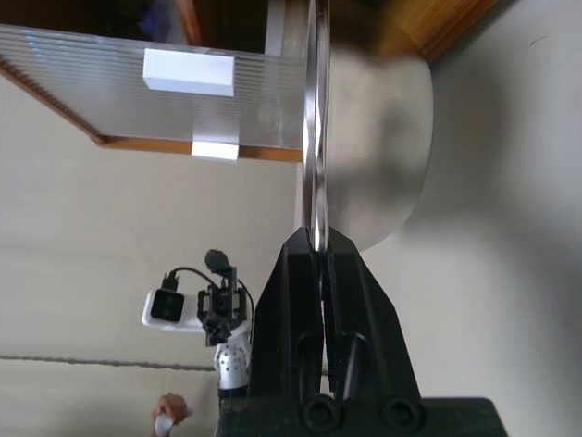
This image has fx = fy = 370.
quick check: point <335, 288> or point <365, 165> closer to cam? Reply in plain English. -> Of point <335, 288> and point <365, 165>, the camera is closer to point <335, 288>.
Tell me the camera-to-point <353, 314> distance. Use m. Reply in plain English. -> From the viewpoint of this photo, point <353, 314> is 0.074m away.
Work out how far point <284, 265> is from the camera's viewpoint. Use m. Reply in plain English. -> Measured from the camera, point <284, 265> is 0.086m away.
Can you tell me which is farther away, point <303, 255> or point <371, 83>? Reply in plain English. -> Between point <303, 255> and point <371, 83>, the one lying at greater depth is point <371, 83>.
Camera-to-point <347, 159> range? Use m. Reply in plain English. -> From the viewpoint of this photo, point <347, 159> is 0.126m away.
